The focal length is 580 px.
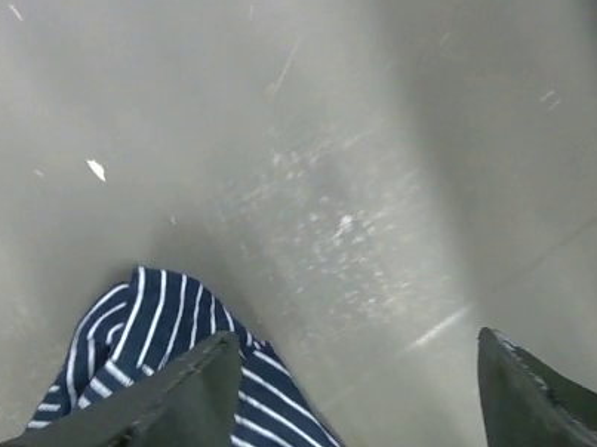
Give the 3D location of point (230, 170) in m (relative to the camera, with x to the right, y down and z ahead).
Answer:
(-0.023, -0.018, 0.208)

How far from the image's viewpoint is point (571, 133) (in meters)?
0.245

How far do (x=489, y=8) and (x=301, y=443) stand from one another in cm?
18.3

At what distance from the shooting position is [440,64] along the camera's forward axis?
0.227 metres

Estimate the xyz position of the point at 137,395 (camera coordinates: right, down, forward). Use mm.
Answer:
(-28, 30, 101)

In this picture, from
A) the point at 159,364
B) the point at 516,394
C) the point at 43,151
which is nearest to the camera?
the point at 516,394

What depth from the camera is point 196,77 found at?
0.668 feet

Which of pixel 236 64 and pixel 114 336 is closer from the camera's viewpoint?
pixel 114 336

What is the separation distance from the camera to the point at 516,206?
239mm

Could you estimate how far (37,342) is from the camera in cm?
19.3

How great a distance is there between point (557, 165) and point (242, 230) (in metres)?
0.139

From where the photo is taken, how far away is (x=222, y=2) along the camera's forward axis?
205 mm

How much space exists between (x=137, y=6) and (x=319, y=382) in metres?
0.146

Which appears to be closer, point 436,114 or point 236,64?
point 236,64

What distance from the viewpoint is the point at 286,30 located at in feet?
0.693

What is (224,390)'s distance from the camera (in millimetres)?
134

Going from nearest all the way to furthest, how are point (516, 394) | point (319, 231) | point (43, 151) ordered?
point (516, 394)
point (43, 151)
point (319, 231)

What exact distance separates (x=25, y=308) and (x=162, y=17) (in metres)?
0.105

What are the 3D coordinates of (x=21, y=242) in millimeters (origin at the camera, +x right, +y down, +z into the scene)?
(-87, 6, 191)

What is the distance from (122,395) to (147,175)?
0.111 meters

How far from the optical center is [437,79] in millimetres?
227

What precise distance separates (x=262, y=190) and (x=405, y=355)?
87mm

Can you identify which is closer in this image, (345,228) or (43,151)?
(43,151)
